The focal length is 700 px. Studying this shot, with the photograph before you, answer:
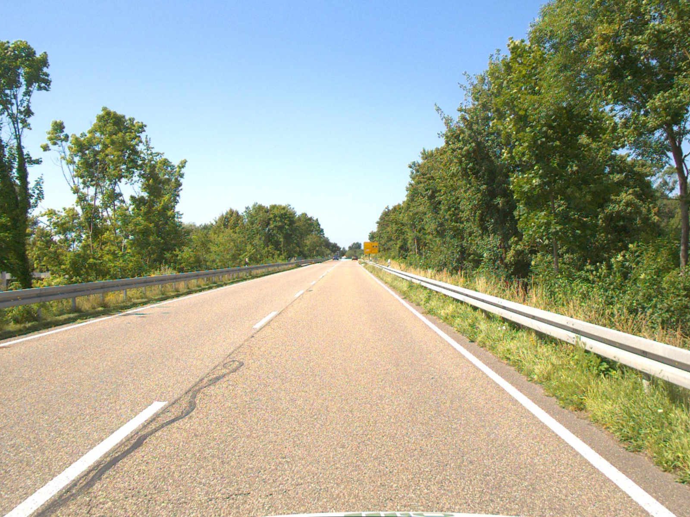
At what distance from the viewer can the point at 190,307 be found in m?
20.2

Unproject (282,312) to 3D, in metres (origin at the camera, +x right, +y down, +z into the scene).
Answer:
(-1.68, 1.39, 18.73)

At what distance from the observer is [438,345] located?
39.8 feet

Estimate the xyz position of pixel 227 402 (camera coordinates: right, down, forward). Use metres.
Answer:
(-1.23, 1.44, 7.32)

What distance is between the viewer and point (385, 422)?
6.53 m

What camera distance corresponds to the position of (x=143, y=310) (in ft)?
63.2

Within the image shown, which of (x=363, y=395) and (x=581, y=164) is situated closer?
(x=363, y=395)

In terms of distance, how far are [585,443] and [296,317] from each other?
39.4ft

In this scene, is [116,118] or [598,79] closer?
[598,79]

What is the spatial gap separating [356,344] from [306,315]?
588 cm

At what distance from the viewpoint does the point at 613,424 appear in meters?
6.09

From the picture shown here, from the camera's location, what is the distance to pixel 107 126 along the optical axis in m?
42.4

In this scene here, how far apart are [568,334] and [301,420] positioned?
13.1ft

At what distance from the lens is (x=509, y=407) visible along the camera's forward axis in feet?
23.4

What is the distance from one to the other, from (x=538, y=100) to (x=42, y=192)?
976 inches

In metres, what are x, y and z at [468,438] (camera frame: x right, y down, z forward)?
(1.05, 1.45, 5.87)

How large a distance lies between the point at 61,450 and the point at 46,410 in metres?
1.62

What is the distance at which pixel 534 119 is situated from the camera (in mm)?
20779

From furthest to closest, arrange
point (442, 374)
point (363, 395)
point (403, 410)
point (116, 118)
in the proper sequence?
point (116, 118)
point (442, 374)
point (363, 395)
point (403, 410)

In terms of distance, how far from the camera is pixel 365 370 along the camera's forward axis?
9.38m

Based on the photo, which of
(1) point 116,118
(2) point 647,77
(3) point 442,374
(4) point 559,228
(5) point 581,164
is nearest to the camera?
(3) point 442,374

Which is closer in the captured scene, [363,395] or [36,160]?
[363,395]

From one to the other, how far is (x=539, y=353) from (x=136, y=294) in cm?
1708
